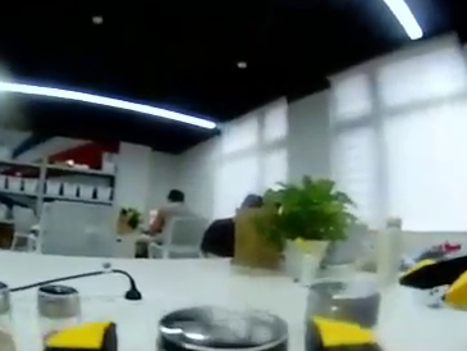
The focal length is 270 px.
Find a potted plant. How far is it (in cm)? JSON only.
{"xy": [312, 215], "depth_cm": 90.6}
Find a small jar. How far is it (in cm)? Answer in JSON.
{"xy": [59, 301], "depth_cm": 20.7}
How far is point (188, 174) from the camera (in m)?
5.634
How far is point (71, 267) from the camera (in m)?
0.763
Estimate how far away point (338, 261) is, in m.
1.206
